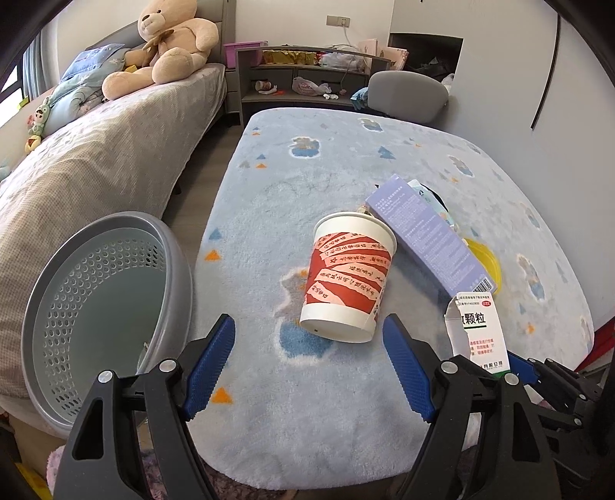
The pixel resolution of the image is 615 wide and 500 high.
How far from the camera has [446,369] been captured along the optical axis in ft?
0.22

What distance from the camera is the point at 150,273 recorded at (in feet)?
0.92

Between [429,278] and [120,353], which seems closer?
[429,278]

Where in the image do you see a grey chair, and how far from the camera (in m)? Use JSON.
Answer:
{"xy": [408, 92], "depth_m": 0.690}

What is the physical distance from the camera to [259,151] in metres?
0.35

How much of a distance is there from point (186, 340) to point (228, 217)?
0.484 feet

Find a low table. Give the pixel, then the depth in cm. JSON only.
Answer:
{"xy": [346, 162], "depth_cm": 35.1}

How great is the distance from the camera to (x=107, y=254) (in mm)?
242

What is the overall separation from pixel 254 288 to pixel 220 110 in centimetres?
151.7

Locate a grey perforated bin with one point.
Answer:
(104,308)

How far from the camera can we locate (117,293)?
279mm

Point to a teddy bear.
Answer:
(169, 46)

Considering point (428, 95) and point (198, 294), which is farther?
point (428, 95)

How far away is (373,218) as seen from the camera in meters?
0.17

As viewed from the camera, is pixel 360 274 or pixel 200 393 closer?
pixel 200 393

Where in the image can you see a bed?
[96,162]

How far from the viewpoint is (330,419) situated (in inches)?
5.66

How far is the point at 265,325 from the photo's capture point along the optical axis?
0.610 ft

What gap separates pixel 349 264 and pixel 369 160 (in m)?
0.28

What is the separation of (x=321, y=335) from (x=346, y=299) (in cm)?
4.7

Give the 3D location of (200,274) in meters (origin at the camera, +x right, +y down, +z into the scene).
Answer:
(-0.103, 0.011, 0.209)

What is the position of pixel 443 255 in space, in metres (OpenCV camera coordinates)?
(0.121, -0.007, 0.188)
